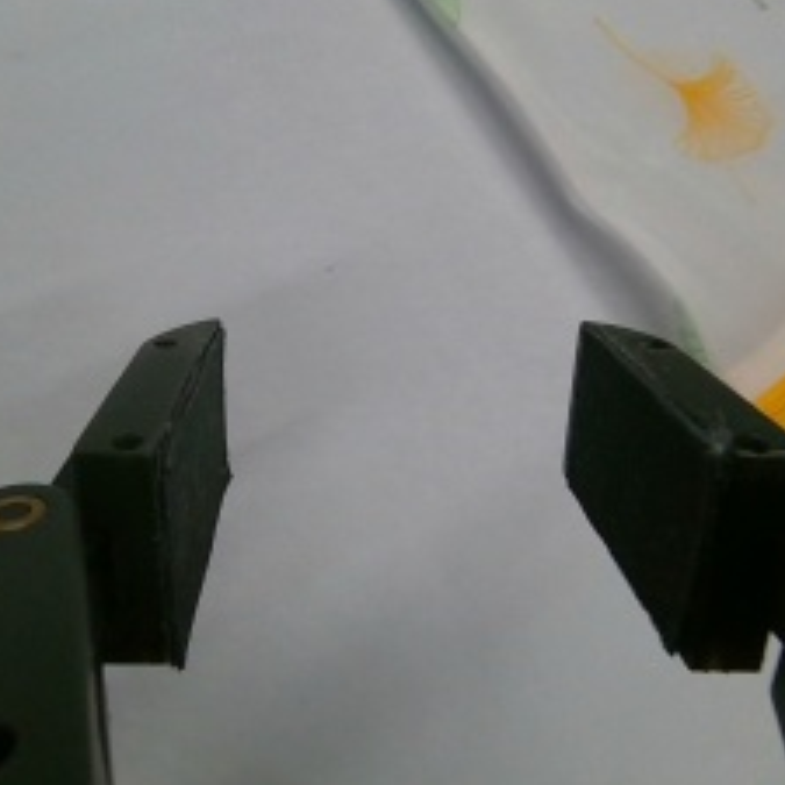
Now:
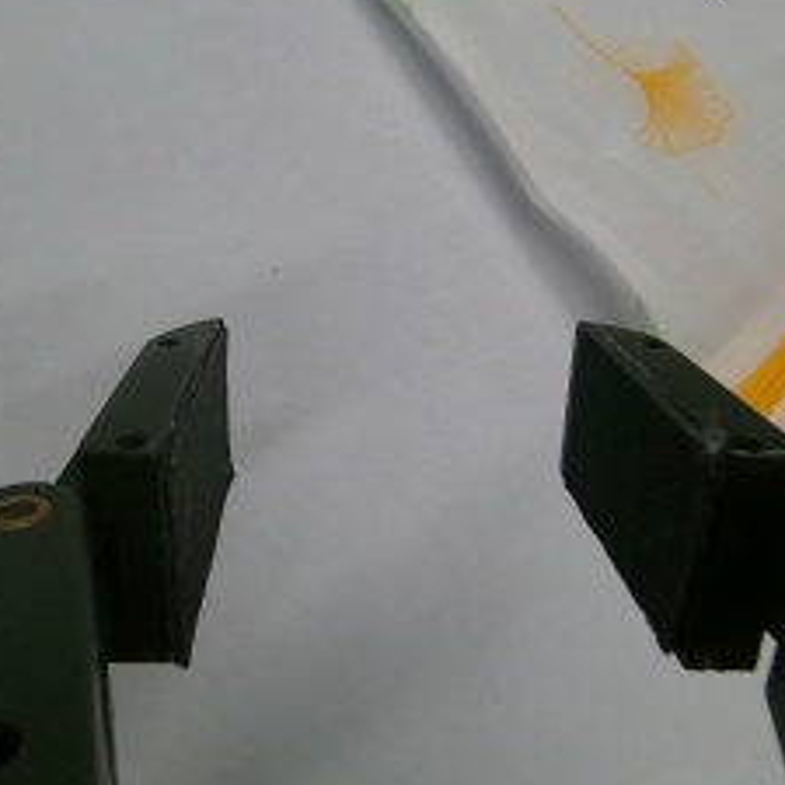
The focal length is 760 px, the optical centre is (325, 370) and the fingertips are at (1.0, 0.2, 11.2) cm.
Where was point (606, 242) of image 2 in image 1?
[646, 245]
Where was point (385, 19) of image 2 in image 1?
[431, 32]
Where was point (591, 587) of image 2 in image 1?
[604, 589]
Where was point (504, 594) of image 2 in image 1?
[522, 593]
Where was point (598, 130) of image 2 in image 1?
[638, 138]
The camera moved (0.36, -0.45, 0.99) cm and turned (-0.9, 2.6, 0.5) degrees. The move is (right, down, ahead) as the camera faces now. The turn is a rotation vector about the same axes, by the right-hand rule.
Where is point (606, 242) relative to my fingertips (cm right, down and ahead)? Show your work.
In image 1: (646, 245)
Lens distortion: small
With the camera's turn undone = (646, 245) rotated by (0.9, -2.6, -0.5) degrees = (606, 232)
Parallax in y = 232 − 242 = -10 px
Pixels from centre = 232 − 370 = -138 px
Depth = (focal length × move down − pixels from centre × move ahead) / parallax = (760 × (-0.45) − (-138) × 0.99) / (-10) = (-342 − (-136.62)) / (-10) = -205.38 / (-10) = 20.5 cm
Right of the camera = (x − centre x) × depth / focal length = (606 − 325) × 20.5 / 760 = 7.6 cm
Down from the camera = (y − centre y) × depth / focal length = (242 − 370) × 20.5 / 760 = -3.5 cm
From the fingertips = (right, down, depth) − fingertips = (7.6, -3.5, 20.5) − (1.0, 0.2, 11.2) = (6.6, -3.7, 9.3) cm
Is that point where the fingertips would close? no
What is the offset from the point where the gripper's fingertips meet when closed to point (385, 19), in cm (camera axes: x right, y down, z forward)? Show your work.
In image 1: (431, 32)
Lens distortion: small
With the camera's turn undone = (431, 32) rotated by (0.9, -2.6, -0.5) degrees = (394, 19)
Parallax in x = 394 − 385 = 9 px, too small to triangulate
Depth ≈ 19.8 cm
Right of the camera = (x − centre x) × depth / focal length = (385 − 325) × 19.8 / 760 = 1.6 cm
Down from the camera = (y − centre y) × depth / focal length = (19 − 370) × 19.8 / 760 = -9.1 cm
From the fingertips = (right, down, depth) − fingertips = (1.6, -9.1, 19.8) − (1.0, 0.2, 11.2) = (0.6, -9.3, 8.6) cm
Is that point where the fingertips would close? no
